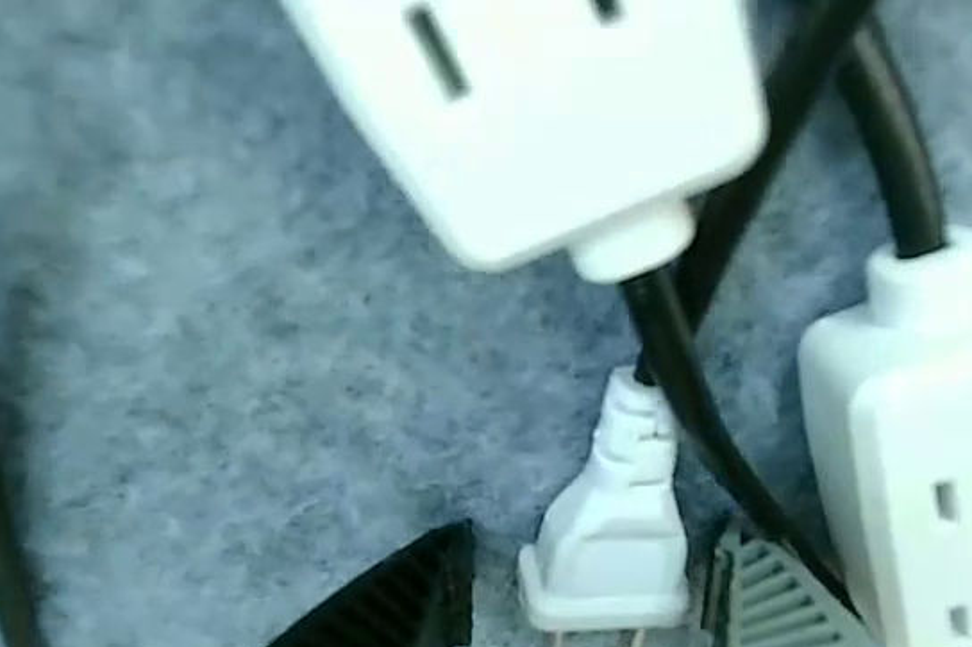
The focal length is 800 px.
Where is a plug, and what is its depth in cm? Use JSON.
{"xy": [608, 537], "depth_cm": 10.9}
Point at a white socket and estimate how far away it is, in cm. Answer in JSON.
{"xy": [955, 465], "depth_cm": 9.1}
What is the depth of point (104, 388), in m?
0.097
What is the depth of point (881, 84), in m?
0.079
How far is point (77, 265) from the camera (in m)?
0.087
